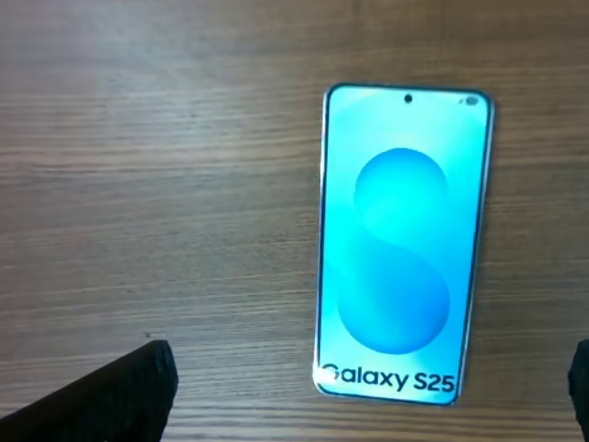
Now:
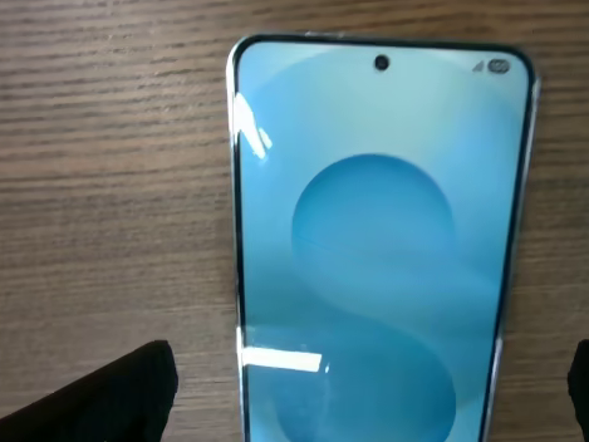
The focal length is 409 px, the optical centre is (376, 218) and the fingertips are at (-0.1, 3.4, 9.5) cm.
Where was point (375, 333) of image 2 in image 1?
[402, 257]
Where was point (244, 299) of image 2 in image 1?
[323, 234]
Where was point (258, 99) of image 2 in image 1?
[339, 118]
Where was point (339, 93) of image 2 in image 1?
[385, 114]
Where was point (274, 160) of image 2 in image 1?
[347, 151]
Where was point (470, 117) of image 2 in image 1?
[456, 128]
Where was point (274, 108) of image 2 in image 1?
[349, 122]
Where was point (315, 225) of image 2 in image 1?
[368, 189]
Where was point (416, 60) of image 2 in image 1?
[427, 97]
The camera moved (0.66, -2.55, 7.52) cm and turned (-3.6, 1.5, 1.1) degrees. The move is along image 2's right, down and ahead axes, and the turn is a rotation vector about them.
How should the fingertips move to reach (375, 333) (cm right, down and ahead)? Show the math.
Same point in image 1: (402, 257)
Lens distortion: small
Corrected for the turn = (402, 257) rotated by (3.6, -1.5, -1.1) degrees = (392, 231)
Parallax in y = 231 - 333 = -102 px
Pixels from centre = 231 - 218 = 13 px
Depth = (focal length * move down - pixels from centre * move ahead) / parallax = (409 * (-2.55) - 13 * 7.52) / (-102) = (-1042.95 - 97.76) / (-102) = -1140.71 / (-102) = 11.2 cm
Right of the camera = (x - centre x) * depth / focal length = (375 - 376) * 11.2 / 409 = 0.0 cm
Down from the camera = (y - centre y) * depth / focal length = (333 - 218) * 11.2 / 409 = 3.1 cm
Offset = (right, down, depth) - fingertips = (0.0, 3.1, 11.2) - (-0.1, 3.4, 9.5) = (0.1, -0.3, 1.7) cm
Between the fingers? no
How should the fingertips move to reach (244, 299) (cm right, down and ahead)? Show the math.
Same point in image 1: (323, 234)
Lens distortion: small
Corrected for the turn = (323, 234) rotated by (3.6, -1.5, -1.1) degrees = (312, 209)
Parallax in y = 209 - 299 = -90 px
Pixels from centre = 209 - 218 = -9 px
Depth = (focal length * move down - pixels from centre * move ahead) / parallax = (409 * (-2.55) - (-9) * 7.52) / (-90) = (-1042.95 - (-67.68)) / (-90) = -975.27 / (-90) = 10.8 cm
Right of the camera = (x - centre x) * depth / focal length = (244 - 376) * 10.8 / 409 = -3.5 cm
Down from the camera = (y - centre y) * depth / focal length = (299 - 218) * 10.8 / 409 = 2.1 cm
Offset = (right, down, depth) - fingertips = (-3.5, 2.1, 10.8) - (-0.1, 3.4, 9.5) = (-3.4, -1.3, 1.3) cm
Between the fingers? no
